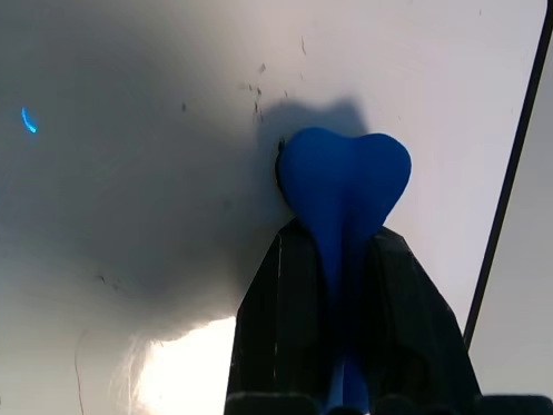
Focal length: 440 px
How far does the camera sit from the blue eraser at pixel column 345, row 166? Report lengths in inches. 4.5
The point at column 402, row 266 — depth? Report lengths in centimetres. 9.8
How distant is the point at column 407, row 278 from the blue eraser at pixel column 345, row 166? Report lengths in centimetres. 3.4
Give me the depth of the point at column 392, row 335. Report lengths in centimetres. 8.2
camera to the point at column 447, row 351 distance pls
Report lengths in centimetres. 7.9
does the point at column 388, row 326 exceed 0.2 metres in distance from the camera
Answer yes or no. No.
